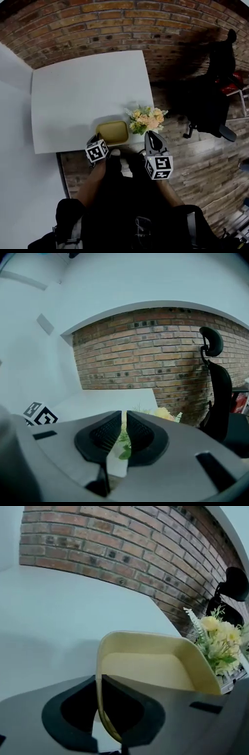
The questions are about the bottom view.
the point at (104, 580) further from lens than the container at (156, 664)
Yes.
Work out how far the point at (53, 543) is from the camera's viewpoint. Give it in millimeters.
About 307 mm.
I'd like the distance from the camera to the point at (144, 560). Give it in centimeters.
About 48.7 cm.
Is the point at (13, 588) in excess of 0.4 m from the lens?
No.
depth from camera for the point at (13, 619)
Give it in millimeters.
About 122 mm.
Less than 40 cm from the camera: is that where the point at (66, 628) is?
Yes.
